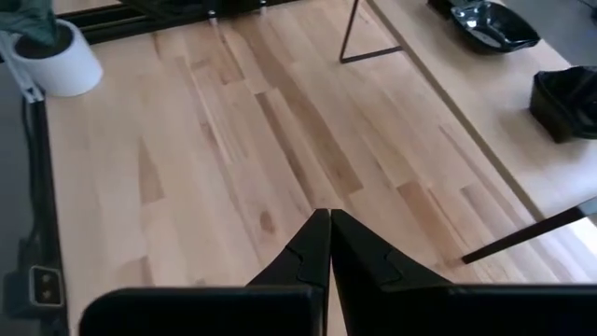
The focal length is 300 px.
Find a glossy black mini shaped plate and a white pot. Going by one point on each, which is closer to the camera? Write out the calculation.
Glossy black mini shaped plate: pixel (496, 32), depth ≈ 38.9 cm
White pot: pixel (67, 73), depth ≈ 46.6 cm
Compare the depths: 38.9 < 46.6
Closer to the camera: glossy black mini shaped plate
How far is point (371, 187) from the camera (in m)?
0.457
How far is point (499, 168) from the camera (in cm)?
31.9
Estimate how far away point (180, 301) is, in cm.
3.5
